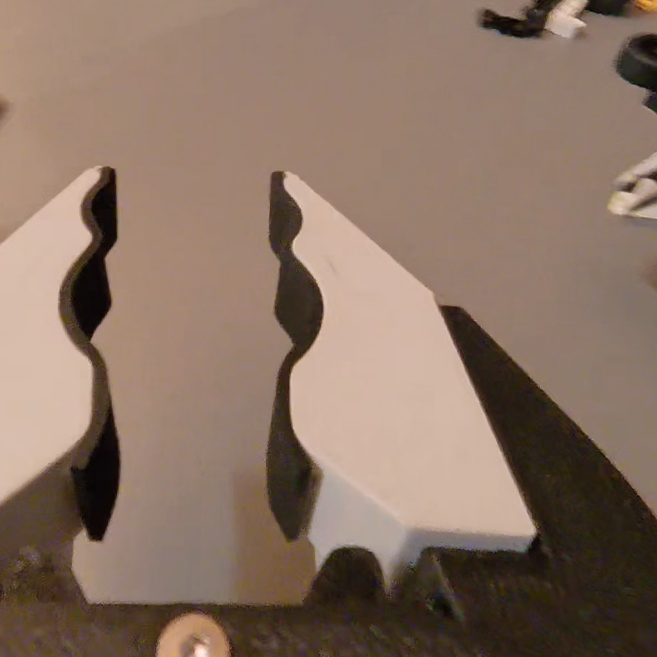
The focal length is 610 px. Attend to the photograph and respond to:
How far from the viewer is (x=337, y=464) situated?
75mm

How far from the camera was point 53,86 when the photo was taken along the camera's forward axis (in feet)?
0.863

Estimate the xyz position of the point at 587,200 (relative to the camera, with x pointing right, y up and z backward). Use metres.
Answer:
(0.104, 0.056, -0.275)

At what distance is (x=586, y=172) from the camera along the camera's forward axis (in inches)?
11.21

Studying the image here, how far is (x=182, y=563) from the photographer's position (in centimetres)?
17.4

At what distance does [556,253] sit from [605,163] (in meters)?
0.064

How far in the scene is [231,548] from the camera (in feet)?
0.586

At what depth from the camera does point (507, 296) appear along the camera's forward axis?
0.791 ft

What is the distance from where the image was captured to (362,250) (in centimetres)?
11.0

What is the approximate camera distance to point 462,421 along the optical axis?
3.25 inches

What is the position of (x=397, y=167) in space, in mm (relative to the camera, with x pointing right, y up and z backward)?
(28, 72, -269)

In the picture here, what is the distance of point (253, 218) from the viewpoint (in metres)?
0.241

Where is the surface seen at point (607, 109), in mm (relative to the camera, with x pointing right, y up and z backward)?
(129, 107, -310)
